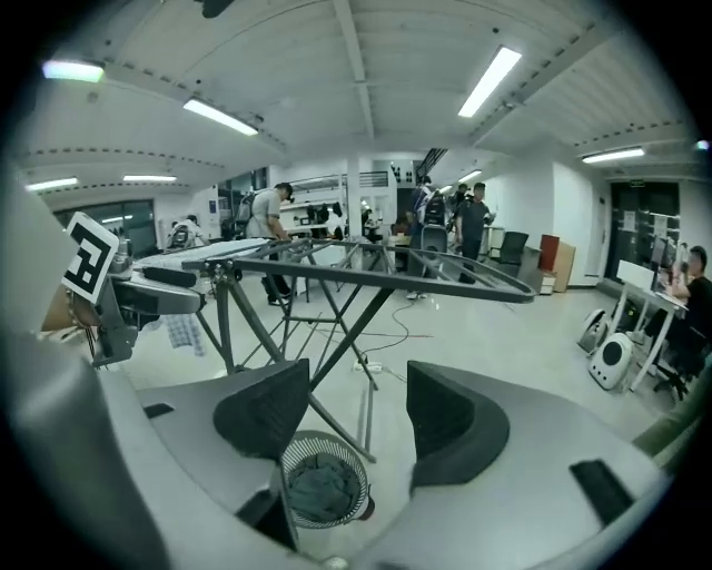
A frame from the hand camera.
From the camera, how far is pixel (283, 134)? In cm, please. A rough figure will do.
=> 246 cm
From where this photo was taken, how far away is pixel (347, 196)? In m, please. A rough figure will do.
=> 3.19 m
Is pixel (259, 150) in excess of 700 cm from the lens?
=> no
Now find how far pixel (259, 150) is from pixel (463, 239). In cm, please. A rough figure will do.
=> 452 cm
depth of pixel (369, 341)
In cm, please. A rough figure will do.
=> 141 cm
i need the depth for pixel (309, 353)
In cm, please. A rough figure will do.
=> 128 cm
